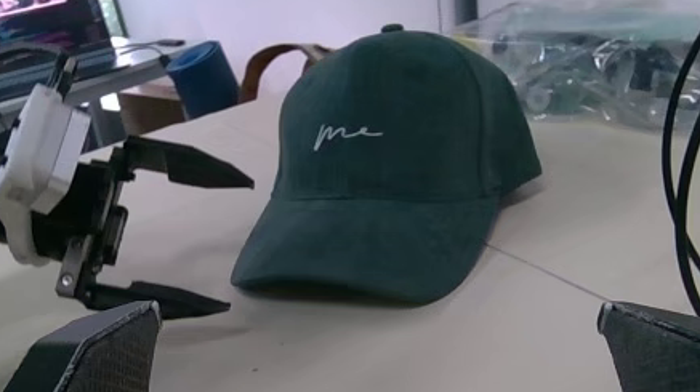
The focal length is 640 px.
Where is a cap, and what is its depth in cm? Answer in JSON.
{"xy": [404, 136], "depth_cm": 42.5}
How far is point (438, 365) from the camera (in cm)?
31.8
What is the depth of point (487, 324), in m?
0.35
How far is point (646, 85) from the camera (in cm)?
52.9
